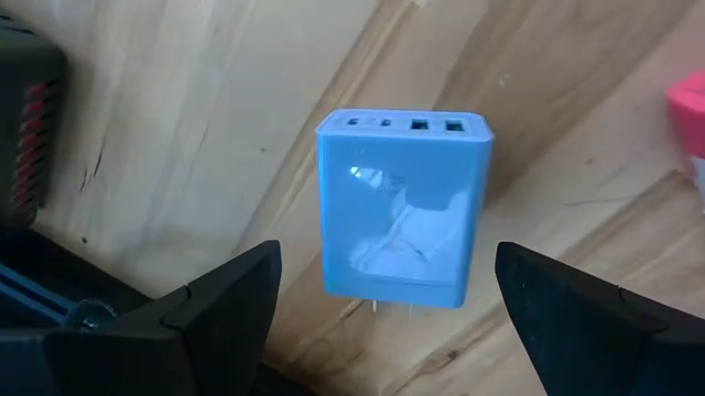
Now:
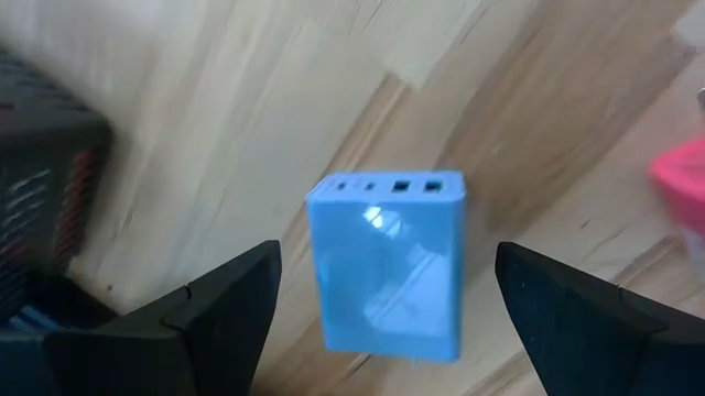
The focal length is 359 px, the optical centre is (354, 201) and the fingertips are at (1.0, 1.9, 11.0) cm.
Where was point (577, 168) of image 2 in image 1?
[589, 99]
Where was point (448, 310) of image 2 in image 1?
[459, 256]
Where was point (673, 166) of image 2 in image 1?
[696, 91]
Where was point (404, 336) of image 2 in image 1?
[408, 281]
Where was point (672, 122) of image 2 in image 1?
[697, 43]
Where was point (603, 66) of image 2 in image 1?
out of view
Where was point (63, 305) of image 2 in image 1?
[33, 259]
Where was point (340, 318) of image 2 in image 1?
[342, 261]
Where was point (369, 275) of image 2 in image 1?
[376, 217]
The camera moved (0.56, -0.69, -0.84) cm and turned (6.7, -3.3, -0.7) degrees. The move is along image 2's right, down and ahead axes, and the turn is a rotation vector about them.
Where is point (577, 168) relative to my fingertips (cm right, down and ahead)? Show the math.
Same point in image 1: (589, 99)
Lens distortion: small
Corrected for the turn = (589, 99) rotated by (-6.7, 3.3, 0.7) degrees = (614, 143)
Shift in x = 614 − 577 = 37 px
Pixels from centre = 614 − 354 = 260 px
Depth = (focal length × move right − pixels from centre × move ahead) ÷ shift = (359 × 0.56 − 260 × (-0.84)) ÷ 37 = (201.04 − (-218.4)) ÷ 37 = 419.44 ÷ 37 = 11.3 cm
Right of the camera = (x − centre x) × depth ÷ focal length = (577 − 354) × 11.3 ÷ 359 = 7.0 cm
Down from the camera = (y − centre y) × depth ÷ focal length = (168 − 201) × 11.3 ÷ 359 = -1.0 cm
From the fingertips = (right, down, depth) − fingertips = (7.0, -1.0, 11.3) − (1.0, 1.9, 11.0) = (6.0, -2.9, 0.3) cm
Between the fingers? no
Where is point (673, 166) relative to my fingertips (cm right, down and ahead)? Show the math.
Same point in image 1: (696, 91)
Lens distortion: small
Corrected for the turn = (696, 91) rotated by (-6.7, 3.3, 0.7) degrees = (728, 135)
Shift in x = 728 − 673 = 55 px
Pixels from centre = 728 − 354 = 374 px
Depth = (focal length × move right − pixels from centre × move ahead) ÷ shift = (359 × 0.56 − 374 × (-0.84)) ÷ 55 = (201.04 − (-314.16)) ÷ 55 = 515.2 ÷ 55 = 9.4 cm
Right of the camera ≈ 8.5 cm
Down from the camera ≈ -0.9 cm
From the fingertips = (right, down, depth) − fingertips = (8.5, -0.9, 9.4) − (1.0, 1.9, 11.0) = (7.5, -2.8, -1.6) cm
Between the fingers? no
